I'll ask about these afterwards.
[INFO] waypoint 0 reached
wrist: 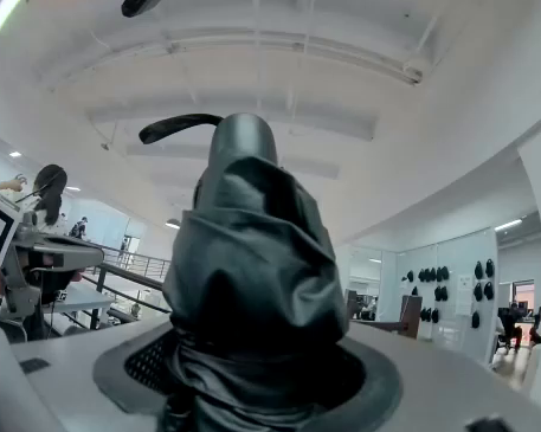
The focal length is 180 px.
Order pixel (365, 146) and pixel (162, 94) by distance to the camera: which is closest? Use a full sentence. Looking at pixel (365, 146) and pixel (162, 94), what sits nearer the lens is pixel (162, 94).
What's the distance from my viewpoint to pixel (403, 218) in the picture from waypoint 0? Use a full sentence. The image puts pixel (403, 218) in the picture from waypoint 0 at a depth of 1.92 meters.
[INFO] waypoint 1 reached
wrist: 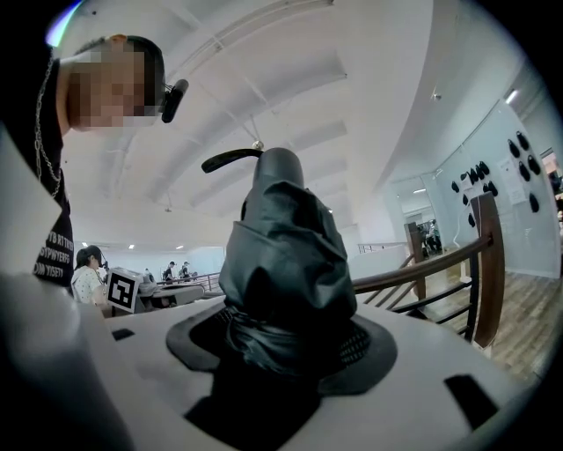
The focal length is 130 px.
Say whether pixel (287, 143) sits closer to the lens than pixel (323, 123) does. no
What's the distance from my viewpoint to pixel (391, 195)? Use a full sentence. Pixel (391, 195) is at a depth of 2.48 meters.
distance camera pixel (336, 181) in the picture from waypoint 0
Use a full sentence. The camera is separated from pixel (336, 181) in the picture from waypoint 0 by 3.93 meters.
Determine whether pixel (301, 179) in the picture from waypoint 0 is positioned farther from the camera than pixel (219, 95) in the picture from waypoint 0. yes
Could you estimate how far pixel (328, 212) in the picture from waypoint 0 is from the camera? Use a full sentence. The camera is separated from pixel (328, 212) in the picture from waypoint 0 by 4.24 meters.
